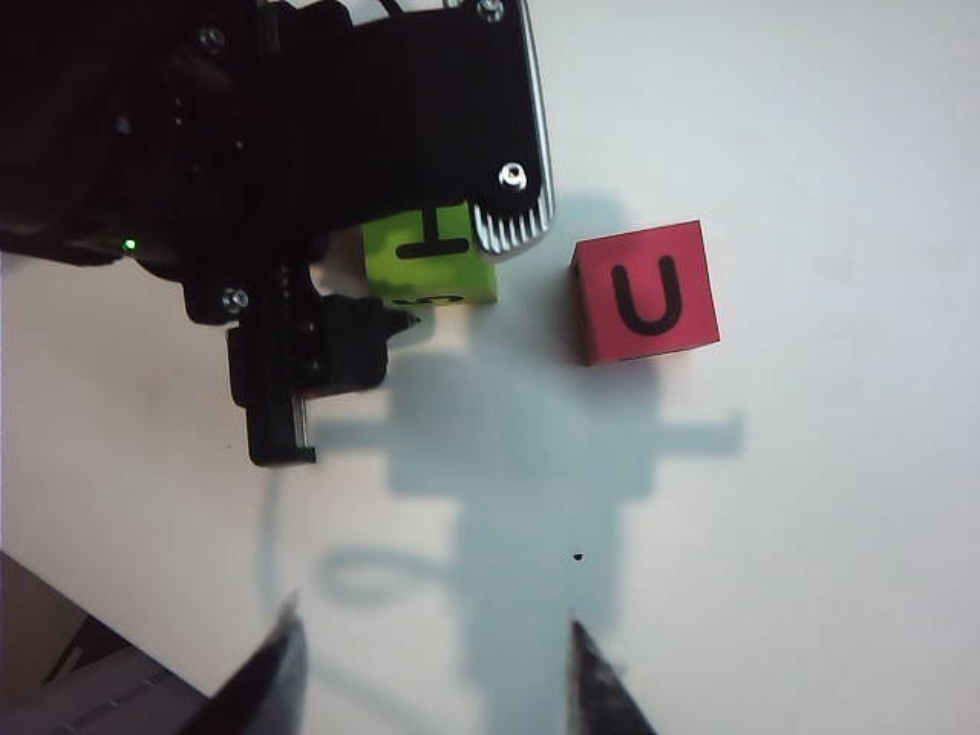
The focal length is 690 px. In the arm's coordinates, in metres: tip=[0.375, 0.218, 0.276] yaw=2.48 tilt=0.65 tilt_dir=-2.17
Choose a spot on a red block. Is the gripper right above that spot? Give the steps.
Red block: pixel (645, 287)
Going straight down, the gripper lands at: (507, 492)
Offset right in the image: about 0.057 m
Offset up in the image: about 0.088 m
Image right, in the arm's axes = (cos(yaw), sin(yaw)) = (cos(2.48), sin(2.48)) = (-0.789, 0.614)
Image up, in the arm's axes = (-sin(yaw), cos(yaw)) = (-0.614, -0.789)
Move = offset right * image right + offset up * image up = 0.057 * (-0.789, 0.614) + 0.088 * (-0.614, -0.789) = (-0.099, -0.034) m
New position = tip + move = (0.375, 0.218) + (-0.099, -0.034) = (0.276, 0.184) m
Distance to move = sqrt((-0.099)^2 + (-0.034)^2) = 0.105 m
Lined up (within 0.02 m)? 0.105 >= 0.02, so no
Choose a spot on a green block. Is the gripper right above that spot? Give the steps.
Green block: pixel (423, 261)
Going straight down, the gripper lands at: (507, 492)
Offset right in the image: about -0.035 m
Offset up in the image: about 0.099 m
Image right, in the arm's axes = (cos(yaw), sin(yaw)) = (cos(2.48), sin(2.48)) = (-0.789, 0.614)
Image up, in the arm's axes = (-sin(yaw), cos(yaw)) = (-0.614, -0.789)
Move = offset right * image right + offset up * image up = -0.035 * (-0.789, 0.614) + 0.099 * (-0.614, -0.789) = (-0.033, -0.100) m
New position = tip + move = (0.375, 0.218) + (-0.033, -0.100) = (0.342, 0.118) m
Distance to move = sqrt((-0.033)^2 + (-0.100)^2) = 0.105 m
Lined up (within 0.02 m)? 0.105 >= 0.02, so no
